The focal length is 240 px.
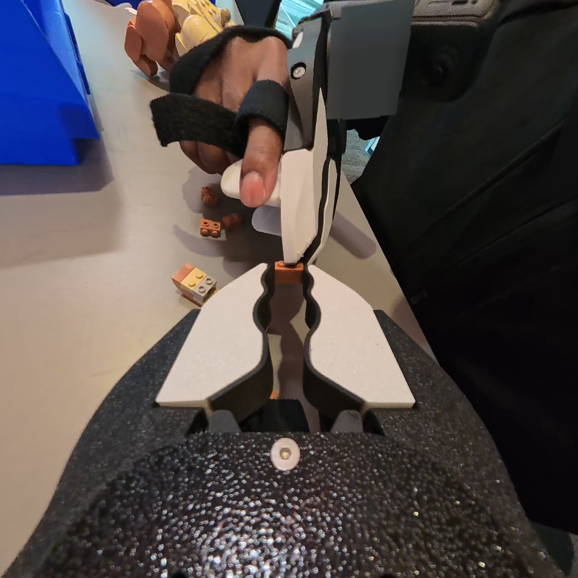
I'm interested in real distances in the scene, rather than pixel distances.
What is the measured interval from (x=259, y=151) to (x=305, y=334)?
129 mm

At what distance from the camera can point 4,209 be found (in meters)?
0.162

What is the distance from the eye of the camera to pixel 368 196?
0.997 ft

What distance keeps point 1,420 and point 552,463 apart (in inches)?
12.72

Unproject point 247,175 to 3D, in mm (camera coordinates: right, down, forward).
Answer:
(-21, -58, 124)

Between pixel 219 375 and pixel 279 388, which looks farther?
pixel 279 388

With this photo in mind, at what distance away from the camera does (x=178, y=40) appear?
0.240m

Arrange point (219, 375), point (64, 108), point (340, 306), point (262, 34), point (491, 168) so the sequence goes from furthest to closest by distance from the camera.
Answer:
point (491, 168) → point (64, 108) → point (262, 34) → point (340, 306) → point (219, 375)

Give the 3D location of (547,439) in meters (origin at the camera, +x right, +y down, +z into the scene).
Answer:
(0.174, 0.102, 0.164)

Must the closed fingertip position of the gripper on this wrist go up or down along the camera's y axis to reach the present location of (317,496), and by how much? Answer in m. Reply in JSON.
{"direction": "down", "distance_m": 0.048}

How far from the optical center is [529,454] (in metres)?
0.173

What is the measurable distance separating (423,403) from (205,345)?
64 mm

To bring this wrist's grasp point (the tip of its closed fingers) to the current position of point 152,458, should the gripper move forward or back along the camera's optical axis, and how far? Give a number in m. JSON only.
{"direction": "back", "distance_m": 0.095}

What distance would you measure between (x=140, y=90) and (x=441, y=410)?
390mm

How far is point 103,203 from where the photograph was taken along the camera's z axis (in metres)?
0.189

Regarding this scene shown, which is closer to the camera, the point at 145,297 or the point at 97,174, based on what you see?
the point at 145,297

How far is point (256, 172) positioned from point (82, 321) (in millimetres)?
136

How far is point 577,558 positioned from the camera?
10.86 inches

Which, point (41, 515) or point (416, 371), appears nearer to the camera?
point (416, 371)

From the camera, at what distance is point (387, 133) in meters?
0.284

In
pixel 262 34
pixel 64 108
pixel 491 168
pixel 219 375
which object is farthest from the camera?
pixel 491 168

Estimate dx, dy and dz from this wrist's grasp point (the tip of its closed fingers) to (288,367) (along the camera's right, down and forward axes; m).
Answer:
(0.001, 0.068, 0.032)

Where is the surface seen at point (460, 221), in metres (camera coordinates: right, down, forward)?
(0.144, -0.057, 0.204)

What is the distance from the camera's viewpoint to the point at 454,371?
0.707ft

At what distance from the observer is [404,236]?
0.255 metres

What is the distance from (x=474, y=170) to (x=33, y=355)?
323 mm

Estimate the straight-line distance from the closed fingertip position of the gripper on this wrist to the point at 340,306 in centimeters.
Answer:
5.5
